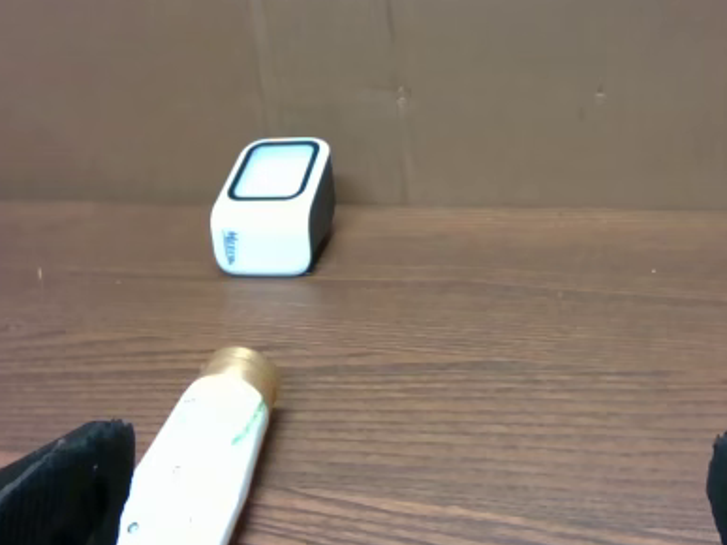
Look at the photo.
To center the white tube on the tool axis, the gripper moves 4.4 in to the left and 6.2 in down.
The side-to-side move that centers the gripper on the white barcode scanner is 5.1 in to the left.
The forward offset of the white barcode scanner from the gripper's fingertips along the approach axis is 16.2 in.
